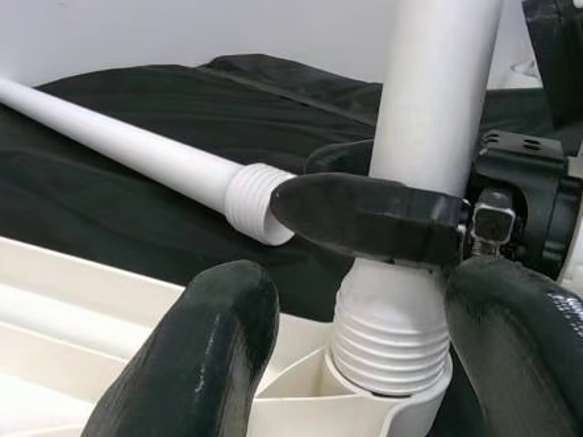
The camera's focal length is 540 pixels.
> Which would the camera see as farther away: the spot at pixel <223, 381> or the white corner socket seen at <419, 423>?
The white corner socket seen at <419, 423>.
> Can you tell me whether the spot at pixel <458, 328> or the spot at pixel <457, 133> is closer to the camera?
The spot at pixel <458, 328>.
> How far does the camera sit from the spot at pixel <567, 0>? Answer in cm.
14.9 cm.
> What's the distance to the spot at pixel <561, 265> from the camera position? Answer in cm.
16.7 cm.
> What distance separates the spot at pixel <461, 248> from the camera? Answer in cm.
17.0 cm.
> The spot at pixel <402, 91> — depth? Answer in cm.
17.9 cm.
